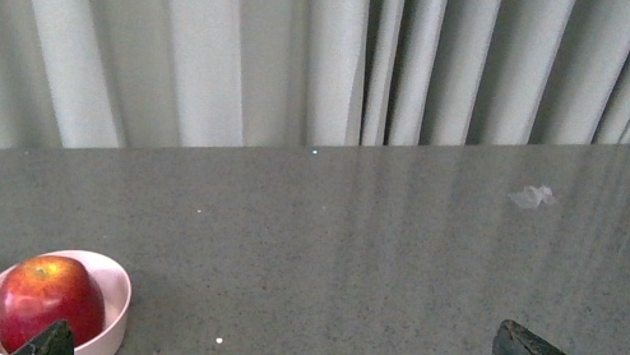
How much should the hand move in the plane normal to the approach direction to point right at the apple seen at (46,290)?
It's 14.7 cm to the left and 15.2 cm down in the gripper's frame.
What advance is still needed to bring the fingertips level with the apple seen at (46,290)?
Around 20.9 cm to go.
